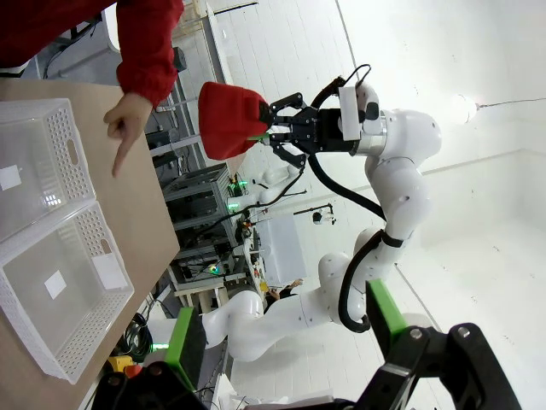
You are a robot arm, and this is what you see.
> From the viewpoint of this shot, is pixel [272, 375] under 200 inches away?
yes
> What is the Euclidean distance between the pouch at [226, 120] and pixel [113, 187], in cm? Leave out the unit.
50.3
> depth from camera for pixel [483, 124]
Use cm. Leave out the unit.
418.7
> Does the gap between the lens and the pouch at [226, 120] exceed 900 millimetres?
no
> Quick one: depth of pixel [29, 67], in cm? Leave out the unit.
116.5
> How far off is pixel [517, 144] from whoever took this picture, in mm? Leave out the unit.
4229
